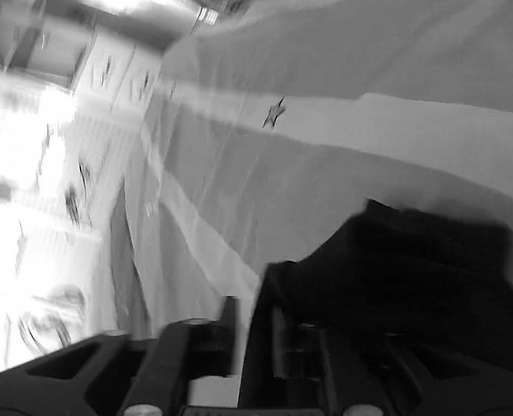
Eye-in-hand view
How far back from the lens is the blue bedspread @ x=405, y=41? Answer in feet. 0.8 feet
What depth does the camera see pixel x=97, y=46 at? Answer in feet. 6.0 feet
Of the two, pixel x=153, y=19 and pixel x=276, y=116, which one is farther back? pixel x=153, y=19
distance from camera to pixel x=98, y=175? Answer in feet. 6.7 feet
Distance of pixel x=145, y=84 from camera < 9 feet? yes
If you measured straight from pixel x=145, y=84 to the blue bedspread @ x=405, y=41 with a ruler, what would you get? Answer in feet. 6.6 feet
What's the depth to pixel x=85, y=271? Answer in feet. 7.1 feet
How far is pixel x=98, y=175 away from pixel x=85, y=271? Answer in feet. 2.0 feet
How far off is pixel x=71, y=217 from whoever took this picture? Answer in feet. 6.7 feet
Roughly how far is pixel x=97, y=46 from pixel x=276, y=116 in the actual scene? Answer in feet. 6.3 feet
